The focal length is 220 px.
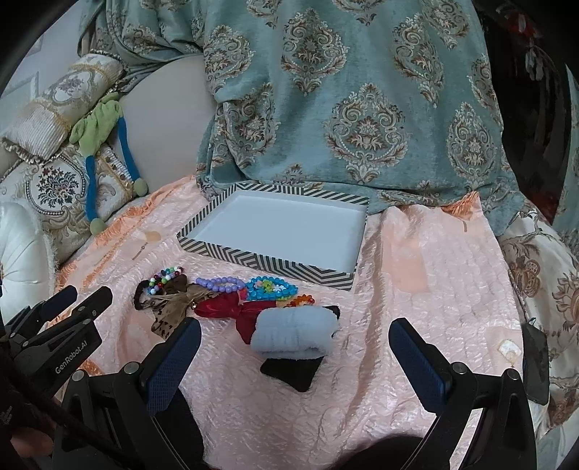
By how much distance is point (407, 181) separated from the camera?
470 millimetres

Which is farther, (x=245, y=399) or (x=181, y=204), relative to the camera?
(x=181, y=204)

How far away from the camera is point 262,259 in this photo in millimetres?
329

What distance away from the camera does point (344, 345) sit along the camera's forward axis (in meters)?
0.243

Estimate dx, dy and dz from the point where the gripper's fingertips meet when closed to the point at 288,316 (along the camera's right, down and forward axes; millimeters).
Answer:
(-4, 21, 78)

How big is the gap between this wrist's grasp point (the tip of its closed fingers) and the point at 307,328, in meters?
0.070

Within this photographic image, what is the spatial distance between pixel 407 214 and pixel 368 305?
0.915 feet

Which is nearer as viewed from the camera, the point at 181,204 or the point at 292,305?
the point at 292,305

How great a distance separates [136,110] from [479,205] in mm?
1171

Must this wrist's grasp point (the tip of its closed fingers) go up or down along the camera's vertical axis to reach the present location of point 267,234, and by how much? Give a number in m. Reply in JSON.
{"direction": "up", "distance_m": 0.077}

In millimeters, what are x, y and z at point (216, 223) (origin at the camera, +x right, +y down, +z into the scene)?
(-165, -71, 464)

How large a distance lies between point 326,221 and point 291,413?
0.350m

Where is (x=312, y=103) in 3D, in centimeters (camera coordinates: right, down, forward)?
(5.2, -38.5, 46.2)

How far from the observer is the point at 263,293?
11.99 inches

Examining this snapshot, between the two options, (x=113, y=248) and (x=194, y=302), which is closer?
(x=194, y=302)

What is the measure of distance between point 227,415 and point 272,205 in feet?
1.399

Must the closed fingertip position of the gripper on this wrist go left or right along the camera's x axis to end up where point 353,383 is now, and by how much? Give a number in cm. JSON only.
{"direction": "right", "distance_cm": 6.5}

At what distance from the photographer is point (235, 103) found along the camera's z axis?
470mm

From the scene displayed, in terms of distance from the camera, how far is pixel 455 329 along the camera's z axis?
23.4 cm

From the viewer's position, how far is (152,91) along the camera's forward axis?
0.527 meters

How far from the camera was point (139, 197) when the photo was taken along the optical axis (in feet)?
2.406

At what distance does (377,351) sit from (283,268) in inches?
6.96

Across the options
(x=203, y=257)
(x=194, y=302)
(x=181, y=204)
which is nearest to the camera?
(x=194, y=302)

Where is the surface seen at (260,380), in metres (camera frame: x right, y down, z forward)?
(-0.035, 0.137, 0.217)

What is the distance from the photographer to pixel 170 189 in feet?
2.074

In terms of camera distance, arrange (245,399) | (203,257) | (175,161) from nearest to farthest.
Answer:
1. (245,399)
2. (203,257)
3. (175,161)

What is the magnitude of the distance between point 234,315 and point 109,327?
0.779 ft
